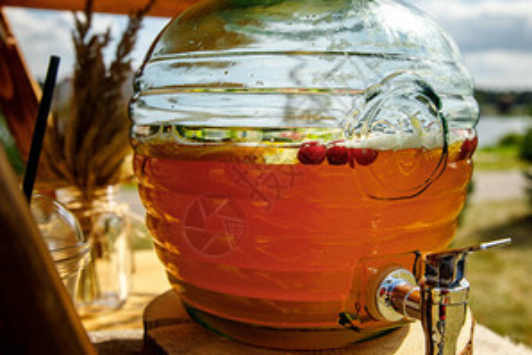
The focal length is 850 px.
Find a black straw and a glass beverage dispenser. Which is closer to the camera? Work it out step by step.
Black straw: pixel (40, 127), depth ≈ 61.5 cm
Glass beverage dispenser: pixel (302, 140), depth ≈ 54.7 cm
Comparison: 54.7 < 61.5
Answer: glass beverage dispenser
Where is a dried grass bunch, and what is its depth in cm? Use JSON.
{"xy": [91, 111], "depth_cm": 82.6}
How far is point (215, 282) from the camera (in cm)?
56.9
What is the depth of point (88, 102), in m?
0.822
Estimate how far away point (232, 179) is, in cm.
54.5
